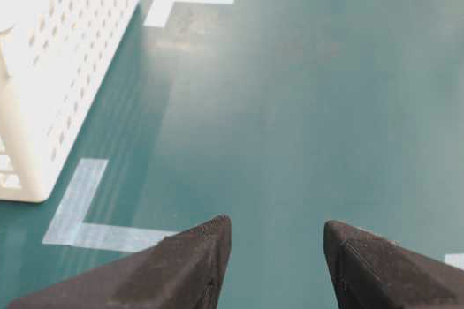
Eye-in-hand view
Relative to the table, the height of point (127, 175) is 0 millimetres.
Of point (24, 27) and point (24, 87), point (24, 27) is higher.
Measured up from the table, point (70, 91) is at 40 millimetres.
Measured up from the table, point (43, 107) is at 60 millimetres.
